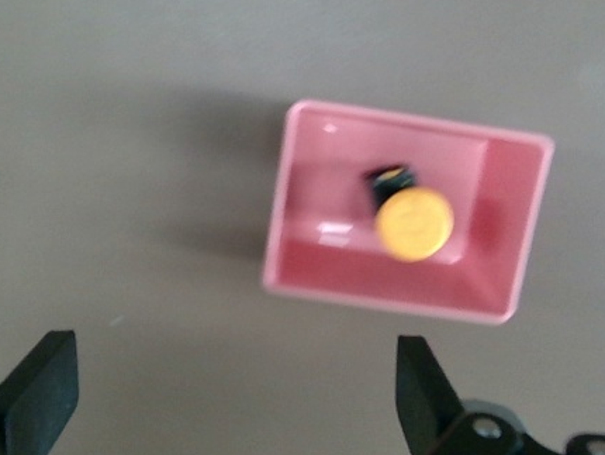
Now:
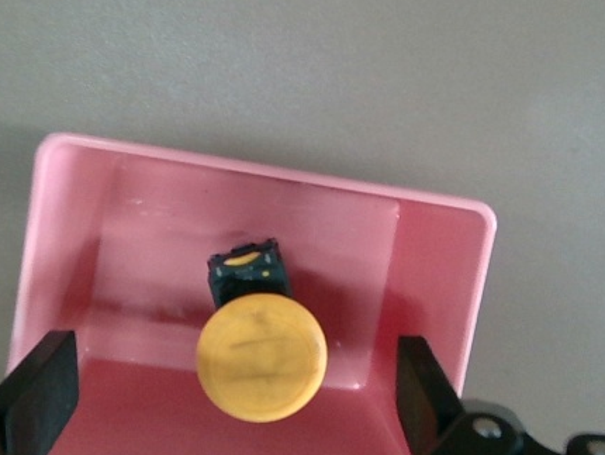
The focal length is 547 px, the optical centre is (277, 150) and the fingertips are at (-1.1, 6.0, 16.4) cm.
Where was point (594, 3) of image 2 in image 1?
out of view
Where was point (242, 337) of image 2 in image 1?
[406, 210]
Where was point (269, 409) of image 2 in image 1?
[417, 251]
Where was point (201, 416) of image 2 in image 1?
[363, 269]
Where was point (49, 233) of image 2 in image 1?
[290, 159]
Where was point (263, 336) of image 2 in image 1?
[417, 210]
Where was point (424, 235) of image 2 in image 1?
[503, 160]
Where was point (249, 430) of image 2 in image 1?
[396, 273]
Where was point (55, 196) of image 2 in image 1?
[295, 137]
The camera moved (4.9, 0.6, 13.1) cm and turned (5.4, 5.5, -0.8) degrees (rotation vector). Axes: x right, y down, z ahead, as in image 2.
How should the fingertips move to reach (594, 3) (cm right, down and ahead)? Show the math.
Match in image 1: out of view, so can't triangulate
Estimated depth: about 24.8 cm
Right of the camera = (x - centre x) * depth / focal length = (594 - 277) * 24.8 / 547 = 14.4 cm
Down from the camera = (y - centre y) * depth / focal length = (3 - 150) * 24.8 / 547 = -6.7 cm
Offset = (right, down, depth) - fingertips = (14.4, -6.7, 24.8) - (-1.1, 6.0, 16.4) = (15.5, -12.7, 8.4) cm
Between the fingers? no
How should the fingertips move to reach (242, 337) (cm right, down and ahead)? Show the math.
Match in image 1: (406, 210)
Lens distortion: small
With the camera's turn undone = (406, 210) rotated by (-5.4, -5.5, 0.8) degrees = (352, 263)
Disparity in x = 352 - 242 = 110 px
Pixels from centre = 352 - 277 = 75 px
Depth = (focal length * move right - pixels from centre * move ahead) / disparity = (547 * 4.9 - 75 * 13.1) / 110 = (2680.3 - 982.5) / 110 = 1697.8 / 110 = 15.4 cm
Right of the camera = (x - centre x) * depth / focal length = (242 - 277) * 15.4 / 547 = -1.0 cm
Down from the camera = (y - centre y) * depth / focal length = (337 - 150) * 15.4 / 547 = 5.3 cm
Offset = (right, down, depth) - fingertips = (-1.0, 5.3, 15.4) - (-1.1, 6.0, 16.4) = (0.1, -0.7, -1.0) cm
Between the fingers? yes
